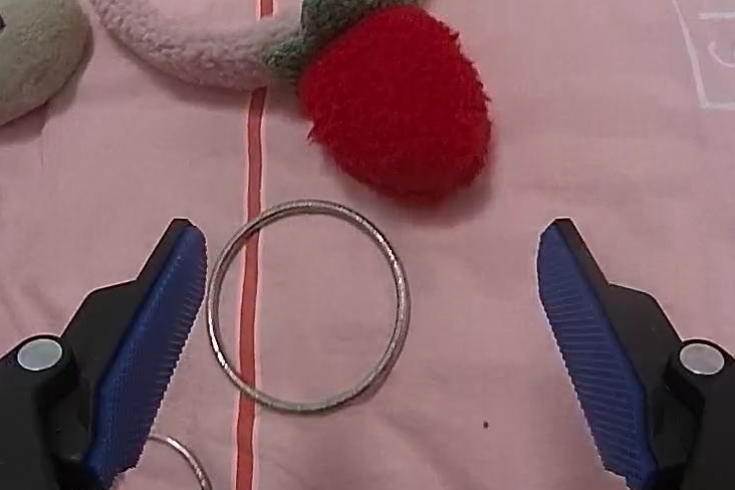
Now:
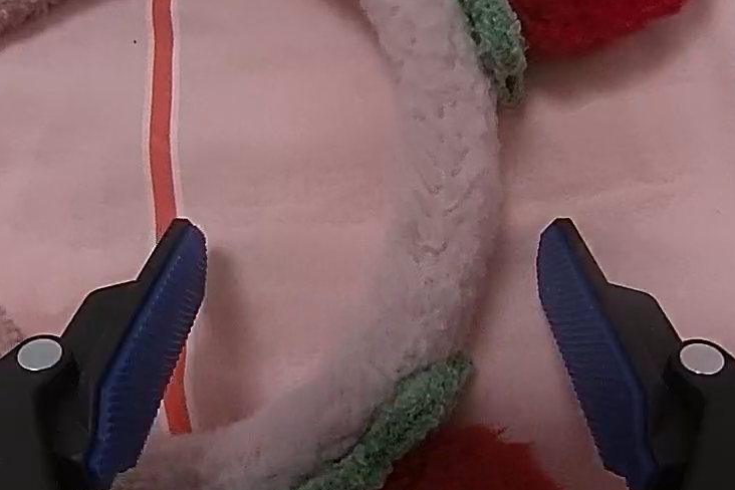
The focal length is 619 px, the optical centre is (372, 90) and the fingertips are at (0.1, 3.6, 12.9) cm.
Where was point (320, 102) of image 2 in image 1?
out of view
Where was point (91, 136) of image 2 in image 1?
out of view
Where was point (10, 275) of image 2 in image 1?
[168, 0]
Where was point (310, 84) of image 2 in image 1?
out of view
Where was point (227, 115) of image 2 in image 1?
out of view
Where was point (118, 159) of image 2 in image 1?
out of view
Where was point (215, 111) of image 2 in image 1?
out of view
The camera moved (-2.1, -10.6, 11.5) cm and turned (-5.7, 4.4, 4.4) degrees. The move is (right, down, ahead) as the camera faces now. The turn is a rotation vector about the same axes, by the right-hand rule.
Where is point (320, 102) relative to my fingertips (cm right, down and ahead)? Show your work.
Match in image 1: out of view, so can't triangulate
Estimated depth ≈ 13.4 cm
Right of the camera = (x − centre x) × depth / focal length = (320 − 372) × 13.4 / 619 = -1.1 cm
Down from the camera = (y − centre y) × depth / focal length = (102 − 90) × 13.4 / 619 = 0.3 cm
From the fingertips = (right, down, depth) − fingertips = (-1.1, 0.3, 13.4) − (0.1, 3.6, 12.9) = (-1.2, -3.3, 0.5) cm
Would closing now pinch that exact spot? no
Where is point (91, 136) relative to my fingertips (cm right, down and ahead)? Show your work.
Match in image 1: out of view, so can't triangulate
Estimated depth ≈ 14.2 cm
Right of the camera ≈ -6.9 cm
Down from the camera ≈ 1.1 cm
From the fingertips = (right, down, depth) − fingertips = (-6.9, 1.1, 14.2) − (0.1, 3.6, 12.9) = (-7.0, -2.5, 1.3) cm
Would closing now pinch that exact spot? no
